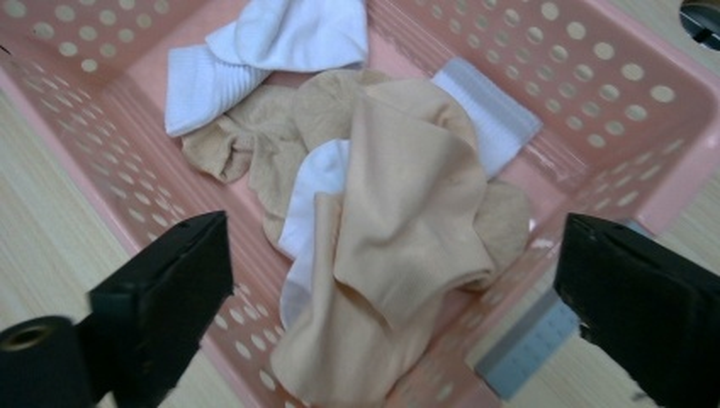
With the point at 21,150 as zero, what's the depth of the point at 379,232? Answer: -88 mm
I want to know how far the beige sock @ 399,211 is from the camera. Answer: 163 mm
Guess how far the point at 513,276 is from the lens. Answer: 181 mm
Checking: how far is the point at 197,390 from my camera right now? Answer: 207 mm
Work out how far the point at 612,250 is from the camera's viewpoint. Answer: 74 mm
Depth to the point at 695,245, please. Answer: 207 mm
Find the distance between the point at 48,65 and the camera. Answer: 213 mm
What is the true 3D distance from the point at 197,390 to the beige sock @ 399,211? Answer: 156 mm
